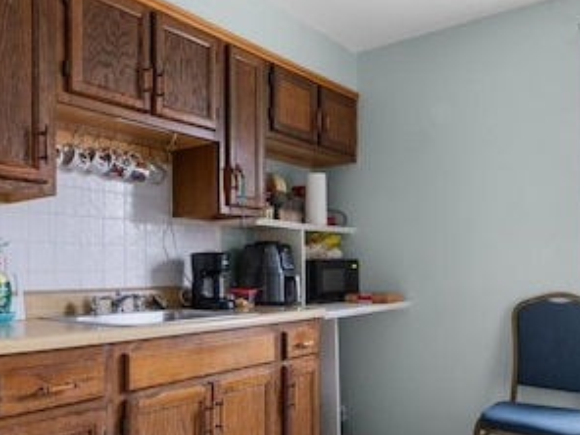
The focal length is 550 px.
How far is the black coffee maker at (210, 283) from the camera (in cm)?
261.1
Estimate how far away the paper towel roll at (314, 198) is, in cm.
324.4
